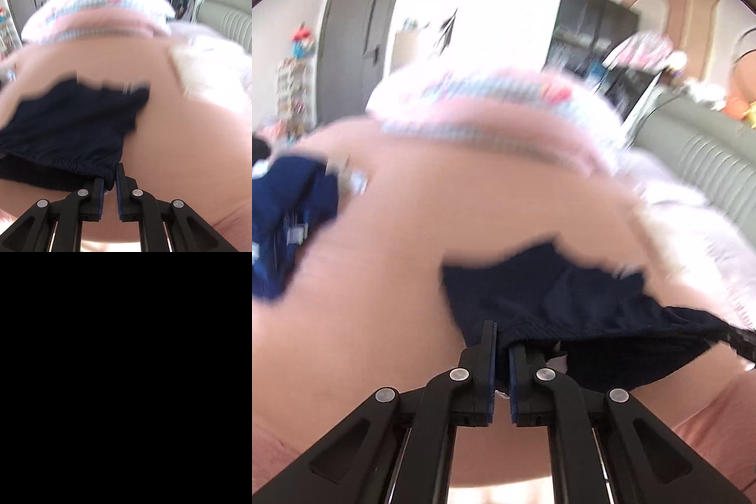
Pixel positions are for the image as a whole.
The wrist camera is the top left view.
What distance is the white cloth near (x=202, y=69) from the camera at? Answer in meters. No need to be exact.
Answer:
Somewhere near 0.33 meters.
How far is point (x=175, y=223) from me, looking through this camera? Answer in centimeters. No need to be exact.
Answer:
It's about 5 centimeters away.
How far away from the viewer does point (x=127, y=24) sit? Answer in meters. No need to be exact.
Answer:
Roughly 0.58 meters.
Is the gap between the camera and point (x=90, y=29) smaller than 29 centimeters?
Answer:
No.
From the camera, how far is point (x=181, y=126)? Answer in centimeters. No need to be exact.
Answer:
Close to 26 centimeters.
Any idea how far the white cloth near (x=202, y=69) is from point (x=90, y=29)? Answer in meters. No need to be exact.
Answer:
They're about 0.67 meters apart.
